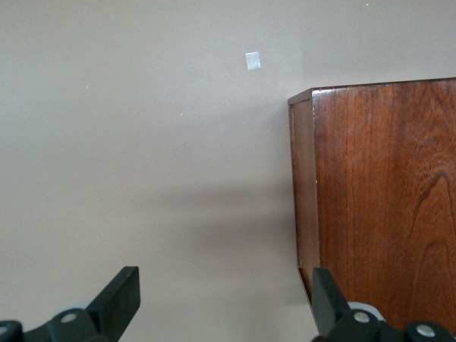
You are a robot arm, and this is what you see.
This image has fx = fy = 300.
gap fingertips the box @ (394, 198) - 28.0 centimetres
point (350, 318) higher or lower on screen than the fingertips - lower
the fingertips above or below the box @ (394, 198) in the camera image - below
